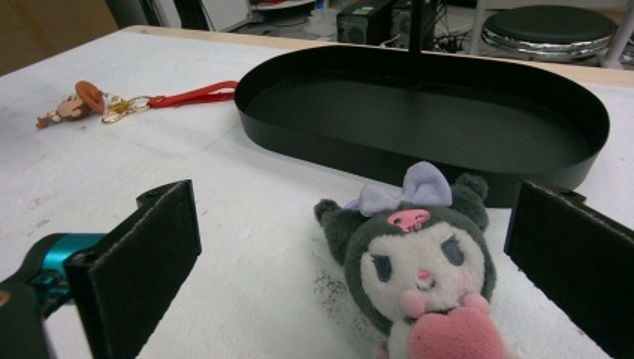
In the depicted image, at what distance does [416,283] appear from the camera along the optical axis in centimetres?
12.3

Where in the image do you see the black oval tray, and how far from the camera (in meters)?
(426, 112), 0.289 meters

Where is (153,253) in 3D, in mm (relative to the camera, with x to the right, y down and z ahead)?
(-37, 17, 73)

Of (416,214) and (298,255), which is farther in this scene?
(298,255)

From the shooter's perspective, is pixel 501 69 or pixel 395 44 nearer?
pixel 501 69

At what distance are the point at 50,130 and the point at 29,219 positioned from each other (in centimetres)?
15.1

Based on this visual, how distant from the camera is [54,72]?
19.49 inches

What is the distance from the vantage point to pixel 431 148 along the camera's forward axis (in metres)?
0.251

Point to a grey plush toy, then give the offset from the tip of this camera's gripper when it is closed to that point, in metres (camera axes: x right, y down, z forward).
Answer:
[417, 259], offset (0.031, 0.025, 0.014)

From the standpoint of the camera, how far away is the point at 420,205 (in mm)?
154

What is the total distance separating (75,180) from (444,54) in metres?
0.349

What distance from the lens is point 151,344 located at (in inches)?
6.51

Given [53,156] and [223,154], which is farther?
[53,156]

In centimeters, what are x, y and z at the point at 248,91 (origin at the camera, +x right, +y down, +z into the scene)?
(-6.8, -8.8, 32.9)

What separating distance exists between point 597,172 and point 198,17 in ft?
5.585

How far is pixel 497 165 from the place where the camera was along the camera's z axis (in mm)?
230

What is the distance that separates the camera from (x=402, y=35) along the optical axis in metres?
1.571

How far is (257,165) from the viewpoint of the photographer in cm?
26.5

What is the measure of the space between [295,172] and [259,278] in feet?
0.300
